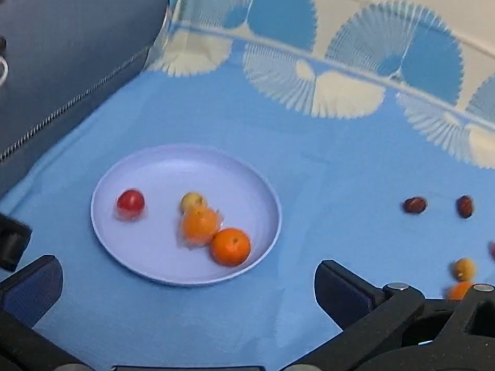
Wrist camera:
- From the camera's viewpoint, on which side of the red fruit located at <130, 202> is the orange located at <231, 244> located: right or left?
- right
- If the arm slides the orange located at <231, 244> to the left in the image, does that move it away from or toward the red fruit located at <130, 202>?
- toward
